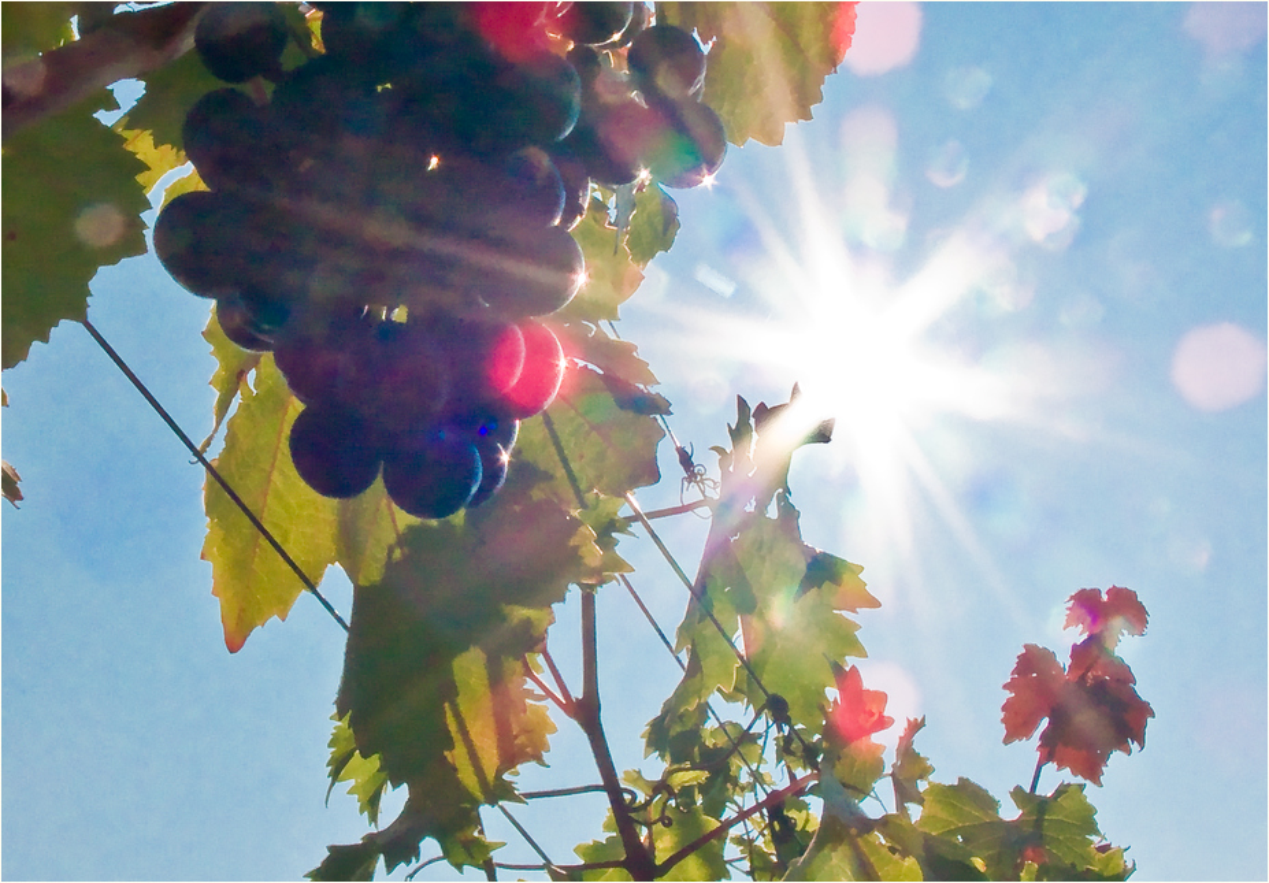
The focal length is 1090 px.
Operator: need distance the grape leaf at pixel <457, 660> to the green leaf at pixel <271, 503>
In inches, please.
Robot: approximately 2.3 inches
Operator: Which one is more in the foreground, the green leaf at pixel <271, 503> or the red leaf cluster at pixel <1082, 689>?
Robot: the green leaf
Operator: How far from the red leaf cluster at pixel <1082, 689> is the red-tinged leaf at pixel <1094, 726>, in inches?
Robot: approximately 0.6 inches
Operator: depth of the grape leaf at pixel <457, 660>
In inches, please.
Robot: approximately 8.9 inches
